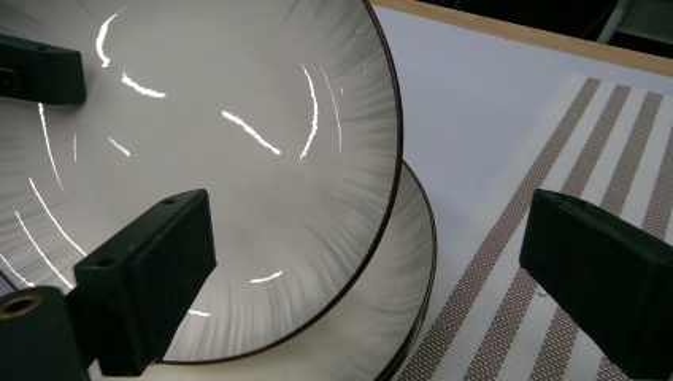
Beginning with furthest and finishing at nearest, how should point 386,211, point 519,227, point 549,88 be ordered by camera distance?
point 549,88 → point 519,227 → point 386,211

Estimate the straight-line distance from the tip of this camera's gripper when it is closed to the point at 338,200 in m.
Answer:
0.026

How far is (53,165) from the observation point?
0.153 metres

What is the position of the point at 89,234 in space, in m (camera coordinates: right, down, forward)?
(-0.109, 0.019, 0.151)

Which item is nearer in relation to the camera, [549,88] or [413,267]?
[413,267]

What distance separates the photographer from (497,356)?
0.158m

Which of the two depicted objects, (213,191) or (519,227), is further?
(519,227)

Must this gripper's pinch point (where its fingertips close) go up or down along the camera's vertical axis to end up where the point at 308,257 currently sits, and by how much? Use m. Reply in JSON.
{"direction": "down", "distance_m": 0.021}

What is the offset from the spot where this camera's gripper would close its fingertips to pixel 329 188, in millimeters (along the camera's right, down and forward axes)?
(-11, -7, 27)

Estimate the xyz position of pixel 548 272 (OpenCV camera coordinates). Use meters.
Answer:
(0.051, 0.020, 0.082)

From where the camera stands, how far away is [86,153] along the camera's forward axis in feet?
0.507

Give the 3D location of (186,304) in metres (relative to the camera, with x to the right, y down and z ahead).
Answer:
(-0.033, 0.025, 0.076)

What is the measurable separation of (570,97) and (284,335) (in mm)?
304

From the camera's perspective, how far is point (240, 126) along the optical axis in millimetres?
150

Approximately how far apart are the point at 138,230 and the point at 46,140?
0.410ft

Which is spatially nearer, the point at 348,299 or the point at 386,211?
the point at 386,211

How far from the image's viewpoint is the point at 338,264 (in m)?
0.132

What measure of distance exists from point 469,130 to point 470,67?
103 mm

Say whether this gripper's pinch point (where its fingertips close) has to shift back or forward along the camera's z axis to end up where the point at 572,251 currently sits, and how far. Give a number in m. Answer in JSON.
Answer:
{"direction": "back", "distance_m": 0.036}

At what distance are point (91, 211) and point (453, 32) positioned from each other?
388 millimetres

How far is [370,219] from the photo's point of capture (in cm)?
12.7

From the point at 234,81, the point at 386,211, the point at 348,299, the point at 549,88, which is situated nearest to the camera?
the point at 386,211

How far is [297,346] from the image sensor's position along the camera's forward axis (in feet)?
0.514

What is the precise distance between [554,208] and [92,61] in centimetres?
18.2

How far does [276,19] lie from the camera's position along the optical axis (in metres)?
0.136

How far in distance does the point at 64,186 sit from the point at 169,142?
0.051 m

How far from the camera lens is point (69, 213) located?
0.153 metres
